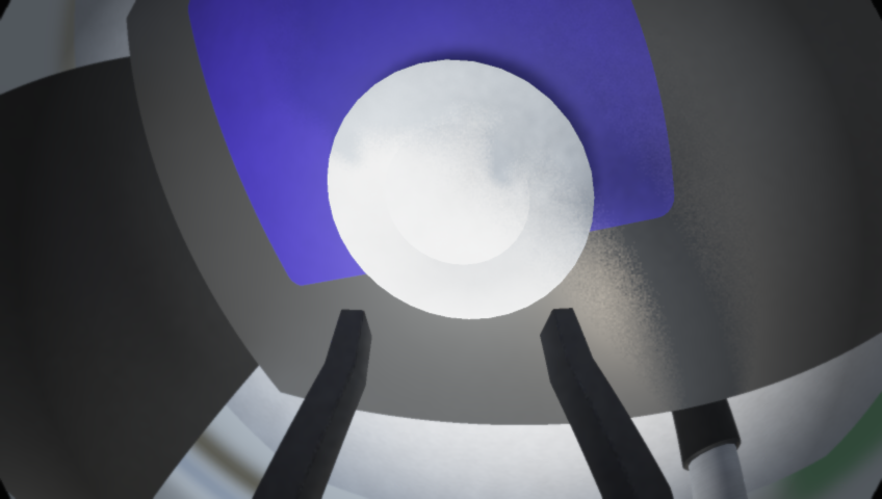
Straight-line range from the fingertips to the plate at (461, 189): 9.2 centimetres.
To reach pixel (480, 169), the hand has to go right.
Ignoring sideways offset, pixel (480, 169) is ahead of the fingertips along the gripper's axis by 9.2 centimetres.
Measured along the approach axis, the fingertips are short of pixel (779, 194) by 4.2 centimetres.
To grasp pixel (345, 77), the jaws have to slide left.
